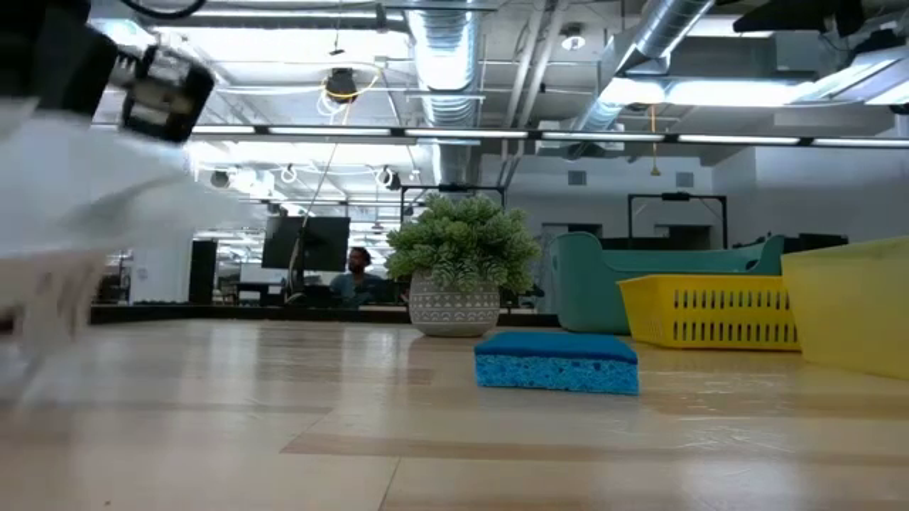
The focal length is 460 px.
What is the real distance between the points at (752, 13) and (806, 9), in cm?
4.5
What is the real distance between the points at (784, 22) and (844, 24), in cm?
5.2
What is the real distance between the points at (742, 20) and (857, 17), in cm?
9.5
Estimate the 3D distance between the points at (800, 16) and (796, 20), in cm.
0.5
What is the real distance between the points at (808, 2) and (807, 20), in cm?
1.8
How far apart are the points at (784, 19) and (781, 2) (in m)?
0.019
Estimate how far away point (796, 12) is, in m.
0.452
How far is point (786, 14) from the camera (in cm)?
45.6
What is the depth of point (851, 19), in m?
0.439
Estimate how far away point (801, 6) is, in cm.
44.9
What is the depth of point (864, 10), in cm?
43.6
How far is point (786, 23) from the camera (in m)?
0.457
